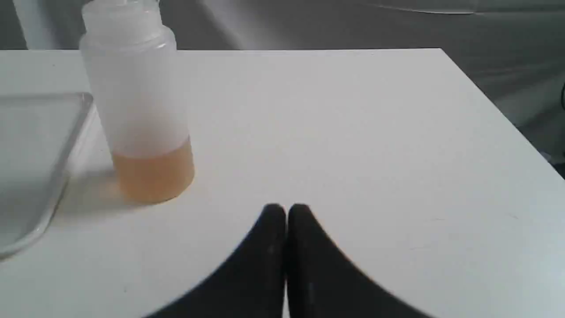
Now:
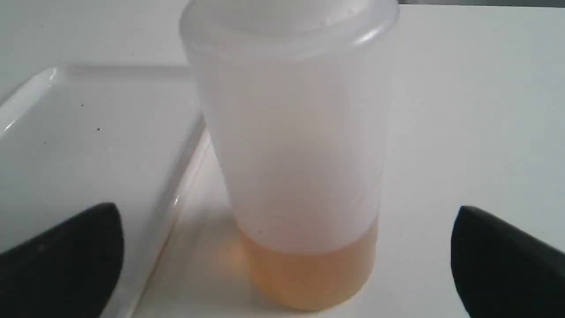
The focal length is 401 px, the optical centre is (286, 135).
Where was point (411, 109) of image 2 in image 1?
[220, 108]
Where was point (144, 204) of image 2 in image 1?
[43, 173]
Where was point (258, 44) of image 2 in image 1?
[115, 49]
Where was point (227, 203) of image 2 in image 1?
[102, 165]
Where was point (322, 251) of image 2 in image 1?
[158, 154]
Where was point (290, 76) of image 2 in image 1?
[129, 60]
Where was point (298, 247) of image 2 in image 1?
[145, 152]
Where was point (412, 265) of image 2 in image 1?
[214, 175]
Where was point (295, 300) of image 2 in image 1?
[148, 194]
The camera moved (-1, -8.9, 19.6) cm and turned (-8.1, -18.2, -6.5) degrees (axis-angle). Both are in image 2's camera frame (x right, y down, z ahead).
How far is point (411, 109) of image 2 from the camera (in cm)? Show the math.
Same point in image 1: (220, 108)
Lens distortion: small
Without the rotation = (220, 108) rotated by (8.1, 18.2, 6.5) degrees = (355, 50)
Shift in y = 50 - 109 = -59 px
Pixels from centre = 50 - 135 = -85 px
Depth = (focal length * move down - pixels from centre * move ahead) / shift = (401 * (-8.9) - (-85) * 19.6) / (-59) = (-3568.9 - (-1666)) / (-59) = -1902.9 / (-59) = 32.3 cm
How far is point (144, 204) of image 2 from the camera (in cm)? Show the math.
Same point in image 1: (43, 173)
Lens distortion: small
Without the rotation = (43, 173) rotated by (8.1, 18.2, 6.5) degrees = (194, 97)
Shift in y = 97 - 204 = -107 px
Pixels from centre = 97 - 135 = -38 px
Depth = (focal length * move down - pixels from centre * move ahead) / shift = (401 * (-8.9) - (-38) * 19.6) / (-107) = (-3568.9 - (-744.8)) / (-107) = -2824.1 / (-107) = 26.4 cm
